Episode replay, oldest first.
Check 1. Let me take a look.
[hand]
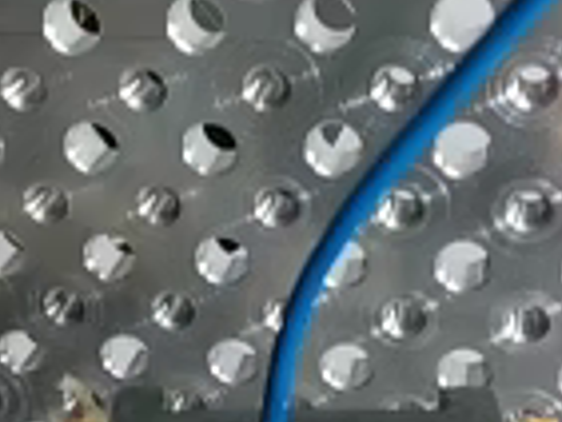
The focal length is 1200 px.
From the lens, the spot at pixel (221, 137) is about 19.3 centimeters away.
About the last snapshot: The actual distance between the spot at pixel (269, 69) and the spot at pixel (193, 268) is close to 3.8 centimeters.
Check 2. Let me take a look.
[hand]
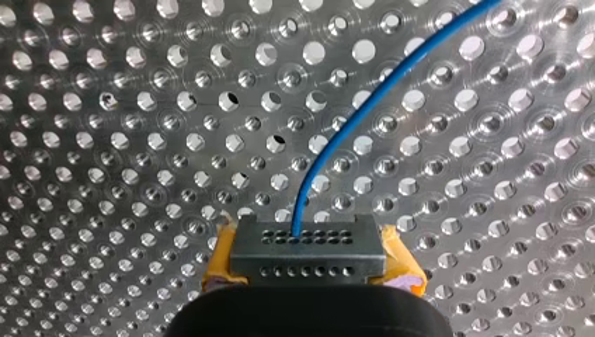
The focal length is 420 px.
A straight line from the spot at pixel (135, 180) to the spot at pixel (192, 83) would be 6.7 centimeters long.
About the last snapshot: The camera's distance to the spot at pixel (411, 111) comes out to 17.5 centimeters.
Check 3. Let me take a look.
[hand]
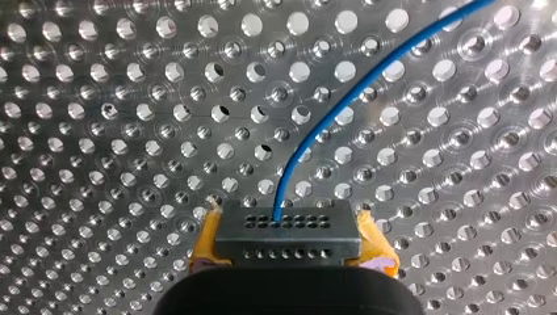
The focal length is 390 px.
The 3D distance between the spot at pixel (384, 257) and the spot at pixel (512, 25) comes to 10.7 centimeters.
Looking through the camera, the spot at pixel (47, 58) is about 19.9 centimeters away.
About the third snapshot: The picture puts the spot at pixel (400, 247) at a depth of 20.9 centimeters.
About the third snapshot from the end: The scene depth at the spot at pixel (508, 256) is 19.0 centimeters.
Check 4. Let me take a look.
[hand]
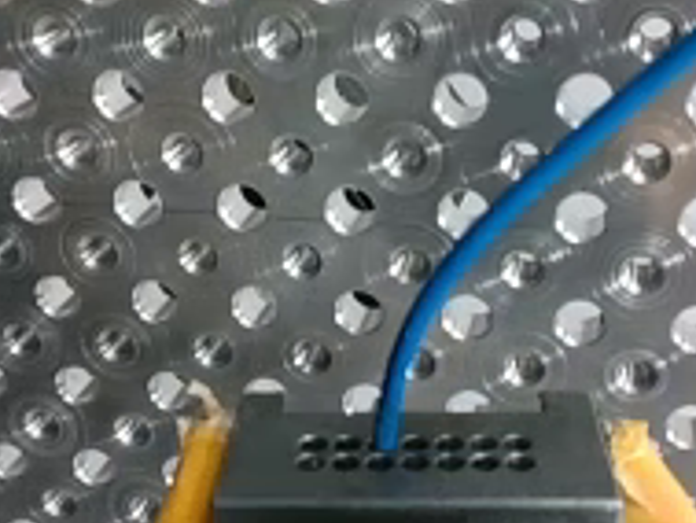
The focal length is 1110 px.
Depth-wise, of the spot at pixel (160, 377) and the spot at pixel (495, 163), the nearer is the spot at pixel (495, 163).
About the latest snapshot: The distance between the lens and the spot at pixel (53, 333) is 22.2 centimeters.
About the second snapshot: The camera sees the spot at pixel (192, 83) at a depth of 18.9 centimeters.
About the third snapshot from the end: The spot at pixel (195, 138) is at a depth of 20.2 centimeters.
